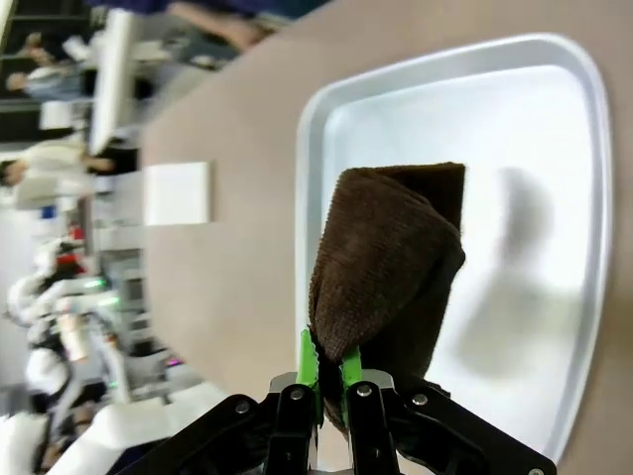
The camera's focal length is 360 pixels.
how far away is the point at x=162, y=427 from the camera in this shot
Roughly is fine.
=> 761 mm.
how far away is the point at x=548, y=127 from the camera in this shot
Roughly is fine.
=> 220 mm.
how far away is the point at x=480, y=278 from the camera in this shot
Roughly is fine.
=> 272 mm.
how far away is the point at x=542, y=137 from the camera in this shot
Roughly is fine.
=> 225 mm.
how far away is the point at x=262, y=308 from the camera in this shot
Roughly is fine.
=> 518 mm.
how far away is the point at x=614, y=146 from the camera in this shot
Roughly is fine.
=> 183 mm.
